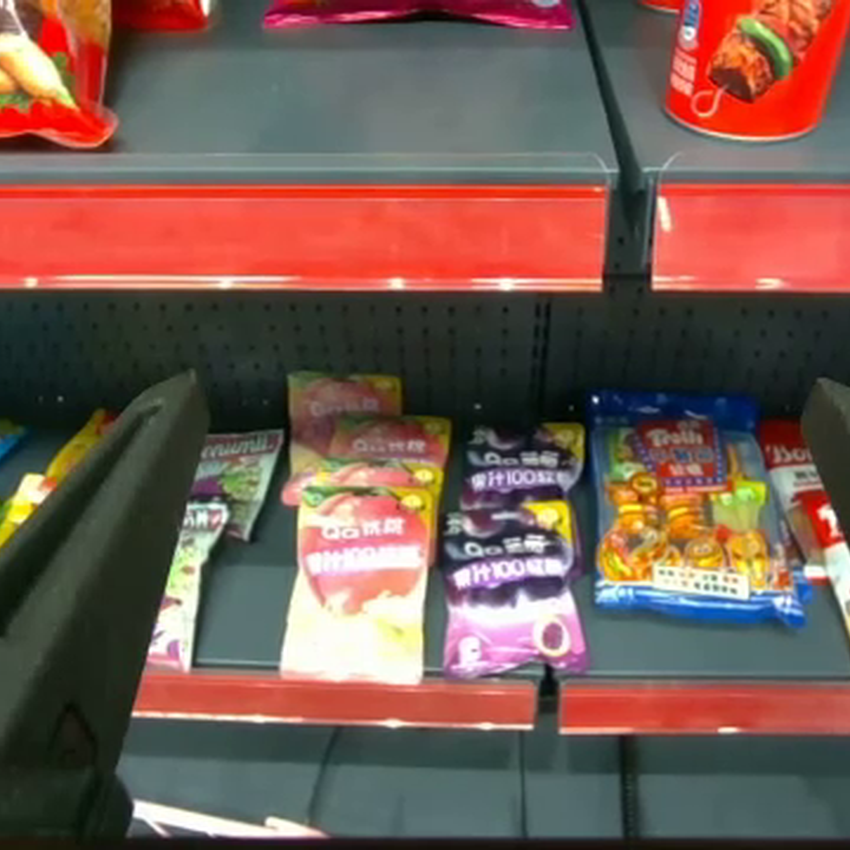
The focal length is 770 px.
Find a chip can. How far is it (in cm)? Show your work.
Position in the image: (754, 46)
Opposite edges: (671, 70), (834, 70)
Size in the image = 834 − 671 = 163 px
Real size ≈ 6.3 cm
Distance from the camera = focal length × real size / size in the image = 770 × 6.3 / 163 = 29.8 cm
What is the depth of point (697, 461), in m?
0.69
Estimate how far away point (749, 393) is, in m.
0.77
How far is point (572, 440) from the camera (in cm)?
73.2
